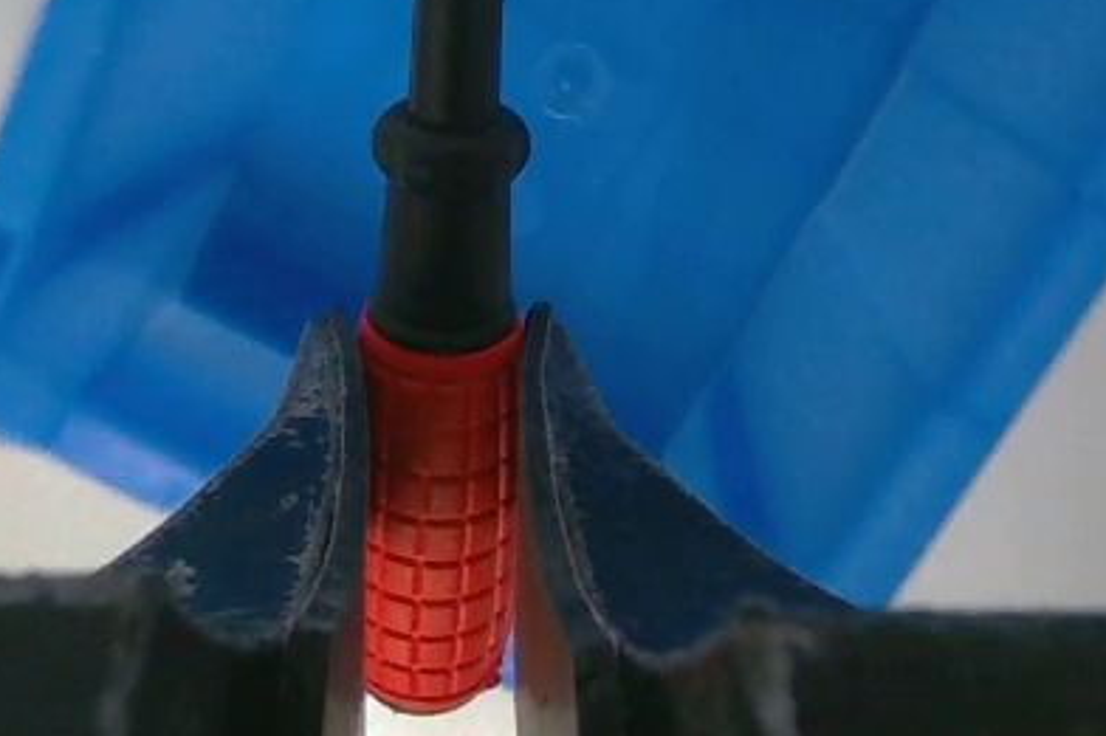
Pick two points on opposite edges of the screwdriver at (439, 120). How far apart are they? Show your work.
Real size ≈ 1.5 cm
Edge pixels: (379, 119), (520, 122)
Apparent size = √((520 - 379)² + (122 - 119)²) = 141 px
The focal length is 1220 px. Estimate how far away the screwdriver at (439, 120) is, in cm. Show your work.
Distance from the camera = focal length × real size / apparent size = 1220 × 1.5 / 141 = 13.0 cm
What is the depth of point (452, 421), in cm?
12.7
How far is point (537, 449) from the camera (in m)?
0.101
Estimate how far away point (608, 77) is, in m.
0.280
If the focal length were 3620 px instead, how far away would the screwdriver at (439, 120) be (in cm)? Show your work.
Distance from the camera = focal length × real size / apparent size = 3620 × 1.5 / 141 = 38.5 cm
